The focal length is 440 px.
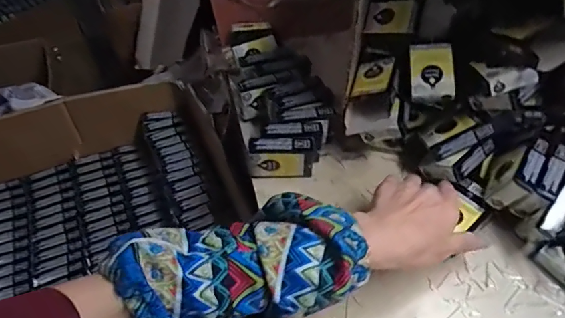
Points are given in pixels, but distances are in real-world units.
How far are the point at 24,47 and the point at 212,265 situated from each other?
0.97m

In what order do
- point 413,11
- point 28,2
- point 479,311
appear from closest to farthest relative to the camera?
point 479,311 < point 413,11 < point 28,2

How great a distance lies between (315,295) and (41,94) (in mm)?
803

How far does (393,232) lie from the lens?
0.37 metres

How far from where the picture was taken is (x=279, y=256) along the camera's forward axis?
333 millimetres

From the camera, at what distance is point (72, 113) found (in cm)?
73.1

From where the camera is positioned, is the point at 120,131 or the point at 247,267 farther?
the point at 120,131

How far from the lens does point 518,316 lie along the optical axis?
417 millimetres

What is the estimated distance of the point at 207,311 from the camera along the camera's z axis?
32.0 centimetres

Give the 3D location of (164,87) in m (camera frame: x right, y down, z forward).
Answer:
(-0.198, -0.119, 0.734)

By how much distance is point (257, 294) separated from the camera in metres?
0.34

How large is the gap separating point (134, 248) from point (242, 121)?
307 millimetres

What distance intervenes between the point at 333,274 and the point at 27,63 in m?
1.03

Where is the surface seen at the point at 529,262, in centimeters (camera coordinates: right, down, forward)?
(25.5, 10.6, 45.1)

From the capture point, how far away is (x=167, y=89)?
73.5 cm

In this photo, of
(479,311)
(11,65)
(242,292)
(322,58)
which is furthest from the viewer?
(11,65)

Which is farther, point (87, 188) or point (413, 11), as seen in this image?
point (87, 188)

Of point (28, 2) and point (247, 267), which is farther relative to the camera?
point (28, 2)

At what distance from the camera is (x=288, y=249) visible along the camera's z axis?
0.34 meters

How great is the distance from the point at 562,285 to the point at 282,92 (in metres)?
0.36

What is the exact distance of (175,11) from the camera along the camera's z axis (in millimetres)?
1065

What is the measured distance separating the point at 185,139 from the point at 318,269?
45.2 centimetres

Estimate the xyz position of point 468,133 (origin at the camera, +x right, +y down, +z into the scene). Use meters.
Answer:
(0.204, -0.027, 0.478)
